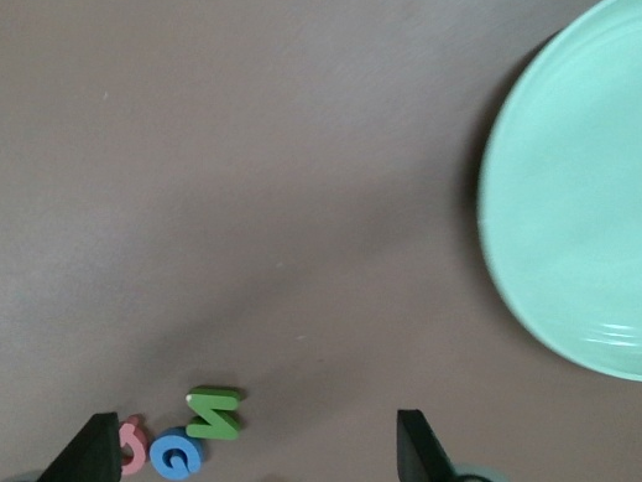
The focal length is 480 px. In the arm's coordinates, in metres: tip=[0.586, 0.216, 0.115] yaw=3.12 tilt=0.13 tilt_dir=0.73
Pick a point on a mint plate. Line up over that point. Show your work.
Mint plate: at (596, 195)
Spot straight below the gripper: (287, 309)
Error right in the picture ≈ 0.163 m
Error up in the picture ≈ 0.067 m
Picture right, in the arm's axes = (cos(yaw), sin(yaw)) = (cos(3.12), sin(3.12)) = (-1.000, 0.022)
Picture up, in the arm's axes = (-sin(yaw), cos(yaw)) = (-0.022, -1.000)
Move = error right · picture right + error up · picture up = 0.163 · (-1.000, 0.022) + 0.067 · (-0.022, -1.000) = (-0.164, -0.063) m
Goal = tip + move = (0.586, 0.216) + (-0.164, -0.063) = (0.422, 0.153) m
Distance to move = √((-0.164)² + (-0.063)²) = 0.176 m
Lined up before the move (within 0.02 m)? 0.176 ≥ 0.02, so no
